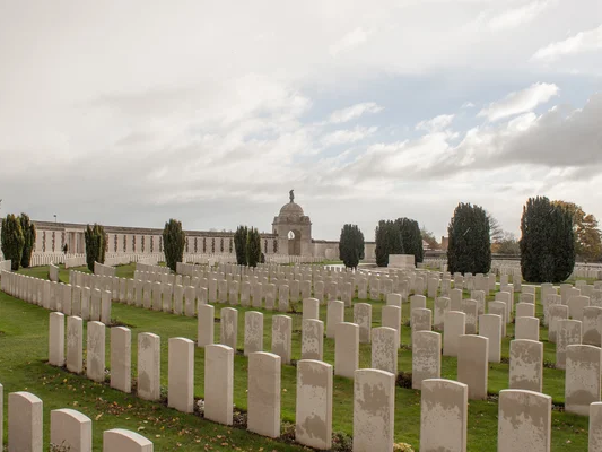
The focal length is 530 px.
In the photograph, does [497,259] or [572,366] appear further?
[497,259]

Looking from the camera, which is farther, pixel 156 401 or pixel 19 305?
pixel 19 305

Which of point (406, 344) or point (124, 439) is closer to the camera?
point (124, 439)

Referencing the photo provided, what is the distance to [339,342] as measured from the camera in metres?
7.91

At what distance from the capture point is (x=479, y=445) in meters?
5.47

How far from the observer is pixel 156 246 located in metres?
47.6

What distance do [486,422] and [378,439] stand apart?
5.99ft

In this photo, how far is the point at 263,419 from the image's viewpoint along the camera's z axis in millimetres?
5694

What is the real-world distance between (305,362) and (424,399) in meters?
1.26

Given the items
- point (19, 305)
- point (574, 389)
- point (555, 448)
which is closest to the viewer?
point (555, 448)

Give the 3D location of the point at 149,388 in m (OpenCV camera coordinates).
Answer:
(-1.92, 2.06, 6.70)

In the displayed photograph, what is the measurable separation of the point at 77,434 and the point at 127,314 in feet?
36.5

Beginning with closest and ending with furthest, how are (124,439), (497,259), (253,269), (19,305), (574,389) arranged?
1. (124,439)
2. (574,389)
3. (19,305)
4. (253,269)
5. (497,259)

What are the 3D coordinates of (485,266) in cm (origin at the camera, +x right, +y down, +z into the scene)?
(1089, 238, 3122)

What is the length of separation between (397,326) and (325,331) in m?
1.96

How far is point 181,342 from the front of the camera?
630 centimetres

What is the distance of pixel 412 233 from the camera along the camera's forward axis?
144ft

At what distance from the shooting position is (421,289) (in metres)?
18.6

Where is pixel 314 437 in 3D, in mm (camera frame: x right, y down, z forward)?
(139, 2172, 5406)

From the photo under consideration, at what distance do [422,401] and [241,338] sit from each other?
255 inches

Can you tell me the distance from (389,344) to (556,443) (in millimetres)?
2521

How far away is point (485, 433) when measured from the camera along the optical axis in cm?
580

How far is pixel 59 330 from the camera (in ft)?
27.1
